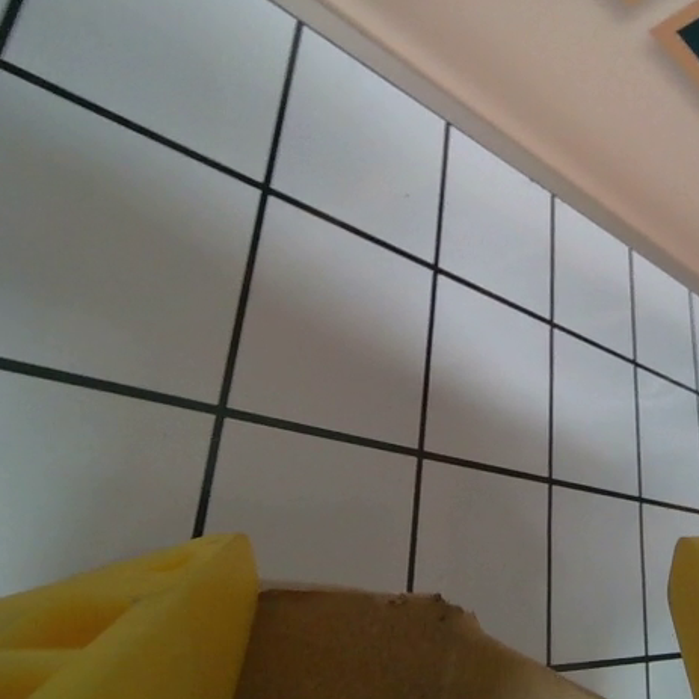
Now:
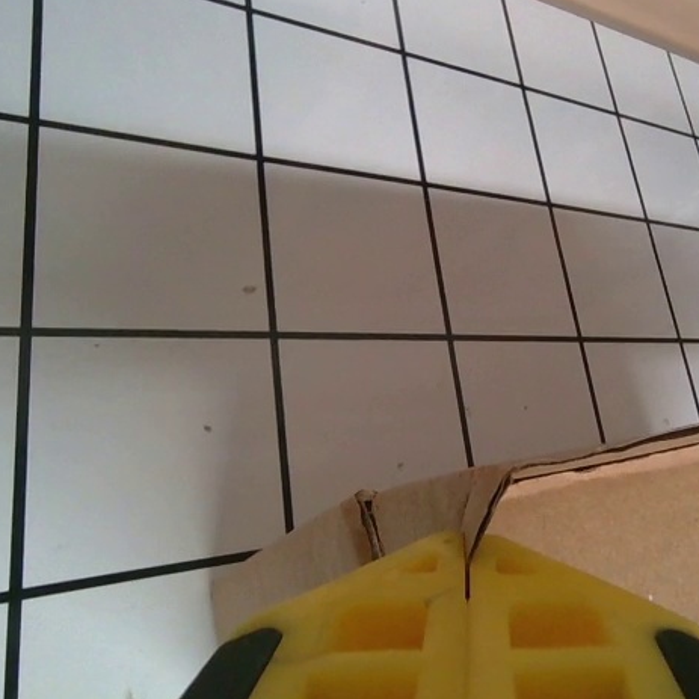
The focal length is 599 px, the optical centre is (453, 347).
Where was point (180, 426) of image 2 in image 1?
out of view
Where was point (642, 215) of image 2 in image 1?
[637, 491]
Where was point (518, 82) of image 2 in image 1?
[548, 318]
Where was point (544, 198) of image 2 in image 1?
[546, 471]
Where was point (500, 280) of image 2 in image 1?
[478, 589]
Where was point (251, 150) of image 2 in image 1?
[215, 398]
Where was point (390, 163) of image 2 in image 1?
[388, 422]
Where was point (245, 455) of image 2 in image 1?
out of view
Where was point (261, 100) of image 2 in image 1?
[249, 322]
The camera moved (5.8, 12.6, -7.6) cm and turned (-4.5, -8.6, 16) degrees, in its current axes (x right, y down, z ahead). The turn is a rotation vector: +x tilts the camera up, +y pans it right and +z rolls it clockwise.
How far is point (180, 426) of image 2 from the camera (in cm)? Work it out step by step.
Same point in image 1: out of view, so can't triangulate
Depth by eye ≈ 25.6 cm
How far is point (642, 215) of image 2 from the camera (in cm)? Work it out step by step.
Same point in image 1: (637, 491)
Lens distortion: small
Corrected for the turn = (637, 491) rotated by (4.5, 8.6, -16) degrees = (765, 378)
Shift in y = 378 - 215 = 163 px
Pixels from centre = 378 - 347 = 31 px
Depth = (focal length × move down - pixels from centre × move ahead) / shift = (599 × 12.6 - 31 × (-7.6)) / 163 = (7547.4 - (-235.6)) / 163 = 7783 / 163 = 47.7 cm
